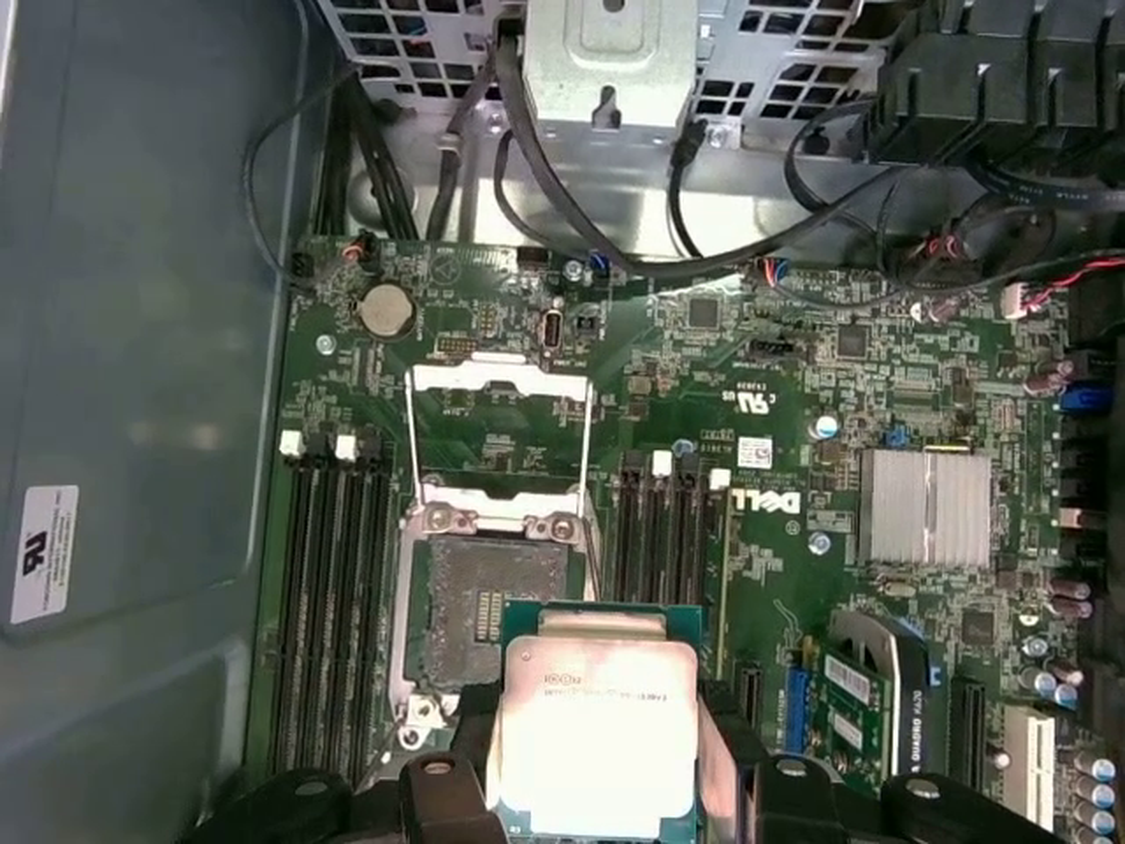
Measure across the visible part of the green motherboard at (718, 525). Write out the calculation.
Actual size ≈ 30.0 cm
Opposite edges: (270, 508), (1057, 538)
Size in the image = √((1057 - 270)² + (538 - 508)²) = 788 px
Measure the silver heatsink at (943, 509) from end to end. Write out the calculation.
Actual size ≈ 4.7 cm
Opposite edges: (862, 506), (991, 511)
Size in the image = √((991 - 862)² + (511 - 506)²) = 129 px
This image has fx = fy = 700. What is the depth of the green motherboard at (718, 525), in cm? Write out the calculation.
Distance = focal length · actual size / size in the image = 700 · 30.0 / 788 = 26.6 cm
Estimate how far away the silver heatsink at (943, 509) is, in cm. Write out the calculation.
Distance = focal length · actual size / size in the image = 700 · 4.7 / 129 = 25.5 cm
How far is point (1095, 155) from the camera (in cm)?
21.4
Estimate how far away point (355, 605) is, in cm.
26.4
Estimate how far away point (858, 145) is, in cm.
29.1
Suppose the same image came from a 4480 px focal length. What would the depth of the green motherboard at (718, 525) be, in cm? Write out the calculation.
Distance = focal length · actual size / size in the image = 4480 · 30.0 / 788 = 170.6 cm
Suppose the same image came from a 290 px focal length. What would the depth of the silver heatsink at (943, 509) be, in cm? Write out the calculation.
Distance = focal length · actual size / size in the image = 290 · 4.7 / 129 = 10.6 cm
